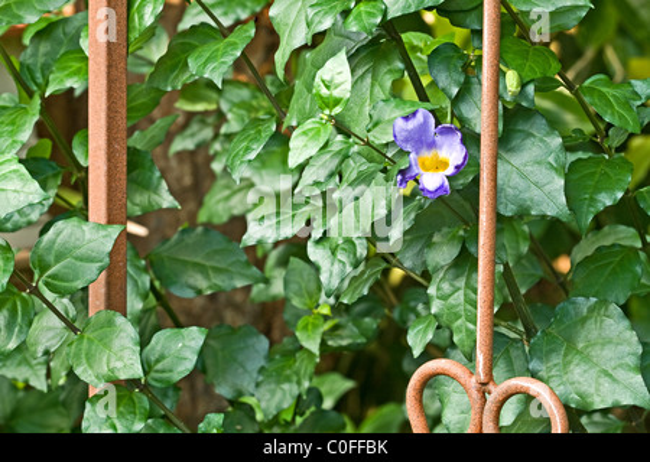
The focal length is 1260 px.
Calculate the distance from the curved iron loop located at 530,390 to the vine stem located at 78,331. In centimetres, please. I get 29.0 cm.
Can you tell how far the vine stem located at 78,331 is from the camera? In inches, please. Somewhere near 30.8 in.
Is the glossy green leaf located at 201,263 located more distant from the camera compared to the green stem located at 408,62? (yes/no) yes
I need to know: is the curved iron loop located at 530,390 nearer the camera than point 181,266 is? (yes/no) yes
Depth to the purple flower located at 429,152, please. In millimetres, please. Somewhere near 702 mm.
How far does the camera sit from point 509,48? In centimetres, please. About 74.2 cm from the camera.
